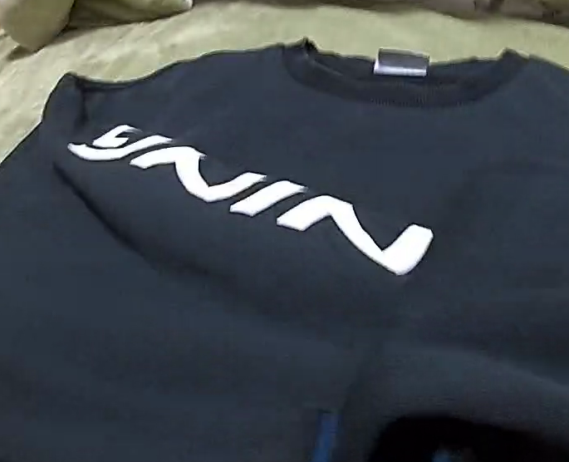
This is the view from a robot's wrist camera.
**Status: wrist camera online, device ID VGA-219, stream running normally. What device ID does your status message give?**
It's VGA-219.

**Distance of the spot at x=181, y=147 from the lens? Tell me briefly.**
Somewhere near 27.5 cm.

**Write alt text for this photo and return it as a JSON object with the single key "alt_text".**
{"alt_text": "A dark top with white lettering across the chest, laid out on a pale green cover."}

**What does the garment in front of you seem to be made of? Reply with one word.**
Fabric

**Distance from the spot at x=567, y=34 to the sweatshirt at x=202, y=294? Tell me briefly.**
It's about 36.8 cm.

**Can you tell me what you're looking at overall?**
I see a dark, crew-neck top spread out on a pale greenish surface that looks like a bed or sofa cover. It has bold white stylised lettering across the chest and a small label at the back of the neck. At the bottom edge there is a dark shape and a small strip of blue.

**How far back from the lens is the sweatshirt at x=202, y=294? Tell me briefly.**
I'd estimate 20.8 cm.

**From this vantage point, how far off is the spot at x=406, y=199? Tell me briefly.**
Approximately 23.3 cm.

